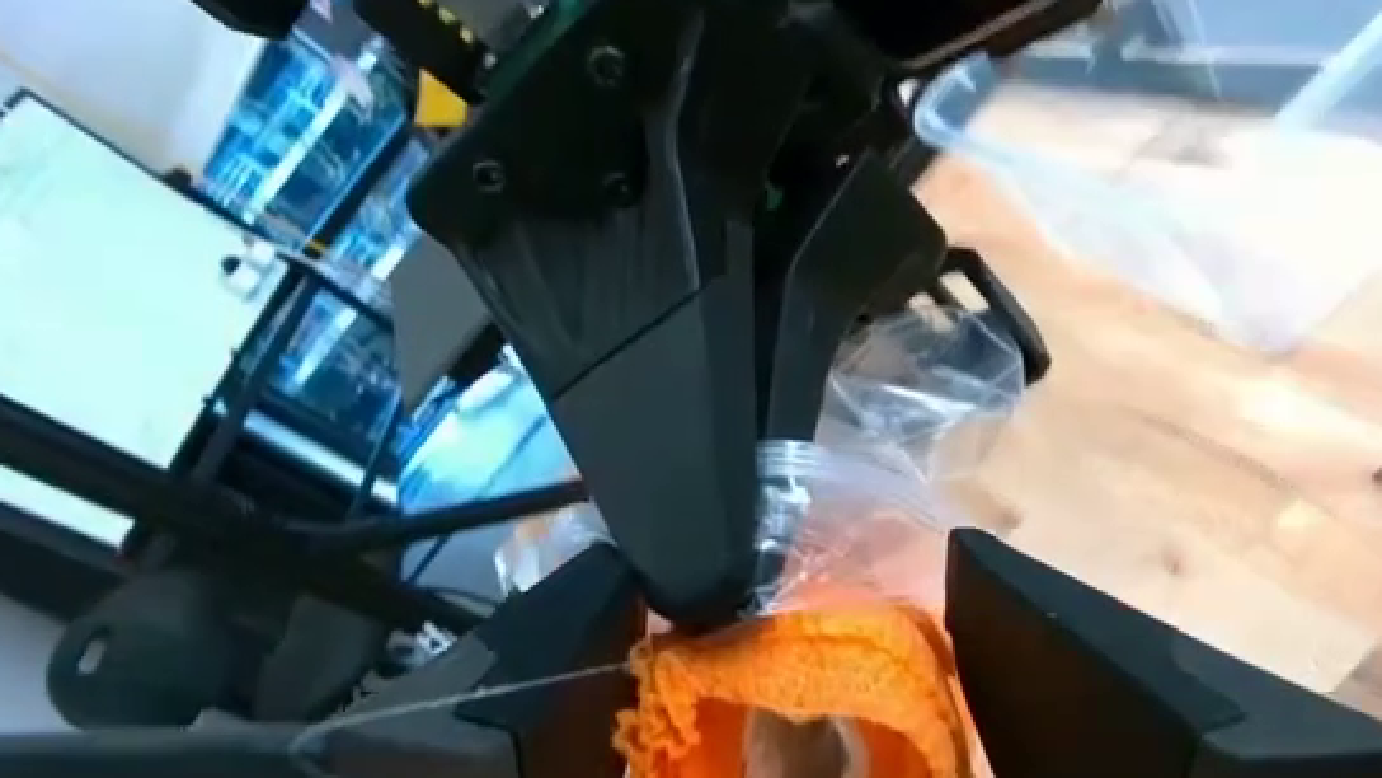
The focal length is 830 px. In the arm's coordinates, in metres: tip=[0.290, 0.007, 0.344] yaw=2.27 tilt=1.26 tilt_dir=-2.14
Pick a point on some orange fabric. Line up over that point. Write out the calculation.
Orange fabric: at (854, 662)
Spot straight below the gripper: (805, 561)
Gap right in the picture ≈ 0.006 m
Gap up in the picture ≈ -0.017 m
Picture right, in the arm's axes = (cos(yaw), sin(yaw)) = (cos(2.27), sin(2.27)) = (-0.644, 0.765)
Picture up, in the arm's axes = (-sin(yaw), cos(yaw)) = (-0.765, -0.644)
Move = gap right × picture right + gap up × picture up = 0.006 × (-0.644, 0.765) + (-0.017) × (-0.765, -0.644) = (0.009, 0.016) m
Goal = tip + move = (0.290, 0.007) + (0.009, 0.016) = (0.299, 0.023) m
Length of the move = √(0.009² + 0.016²) = 0.018 m
Lined up before moving (within 0.02 m)? 0.018 < 0.02, so yes
